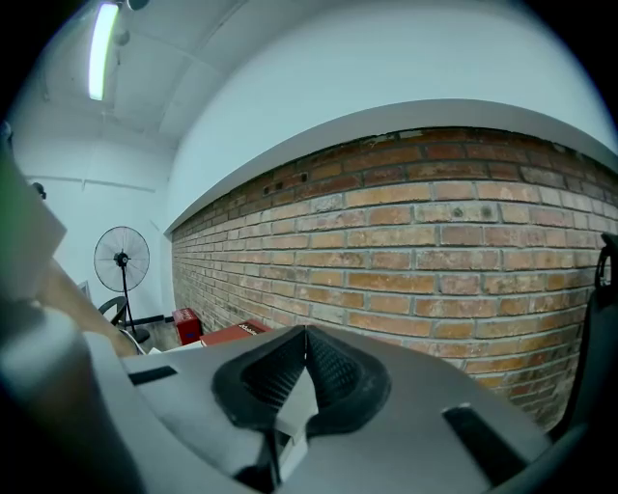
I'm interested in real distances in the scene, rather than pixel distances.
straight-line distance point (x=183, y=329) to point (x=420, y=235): 159.7 centimeters
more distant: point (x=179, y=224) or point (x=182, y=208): point (x=179, y=224)
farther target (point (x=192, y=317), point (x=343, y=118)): point (x=192, y=317)
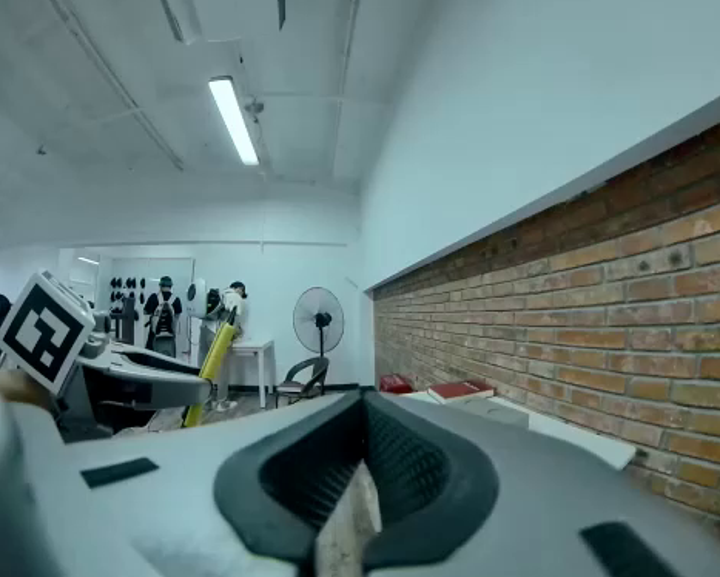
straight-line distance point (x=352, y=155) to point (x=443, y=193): 219.0 centimeters
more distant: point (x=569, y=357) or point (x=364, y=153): point (x=364, y=153)
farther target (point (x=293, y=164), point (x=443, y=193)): point (x=293, y=164)
